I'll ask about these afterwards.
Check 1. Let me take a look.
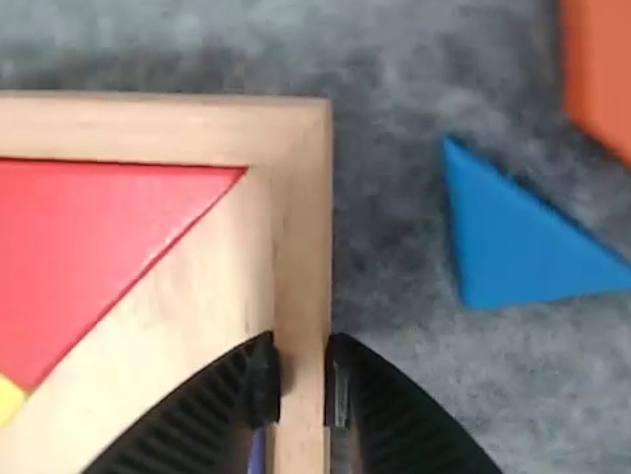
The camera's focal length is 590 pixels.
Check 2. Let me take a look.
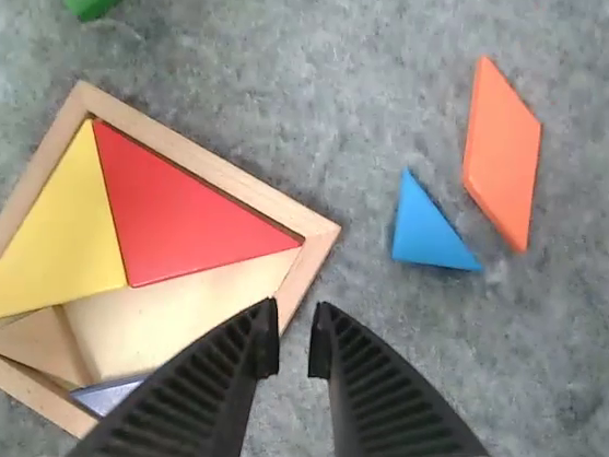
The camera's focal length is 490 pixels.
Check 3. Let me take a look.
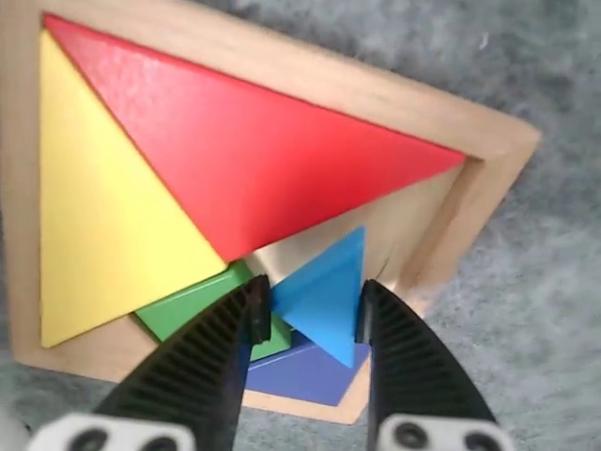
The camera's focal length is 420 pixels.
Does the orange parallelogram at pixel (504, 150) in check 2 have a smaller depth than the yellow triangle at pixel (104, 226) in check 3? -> No
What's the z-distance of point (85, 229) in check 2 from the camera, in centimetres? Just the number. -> 19.1
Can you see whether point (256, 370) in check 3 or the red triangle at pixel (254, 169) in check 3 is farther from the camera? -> point (256, 370) in check 3
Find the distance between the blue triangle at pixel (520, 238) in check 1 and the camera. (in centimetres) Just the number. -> 10.8
